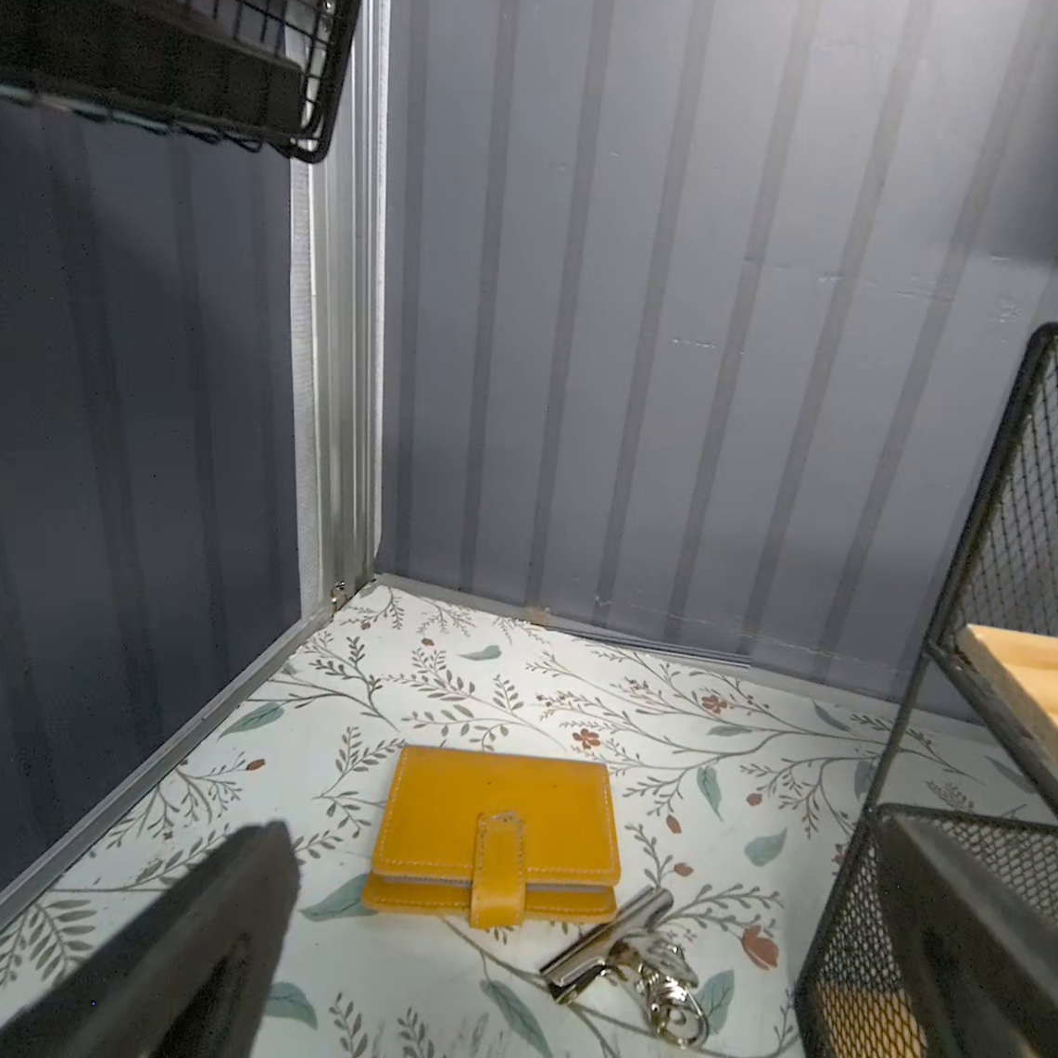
[request] Estimate how far from the lens the yellow wallet seen at (496, 847) is. (in centimetres)
[reply] 26.8 cm.
[request] Width across the yellow wallet seen at (496, 847), please. (in centimetres)
[reply] 10.4 cm.
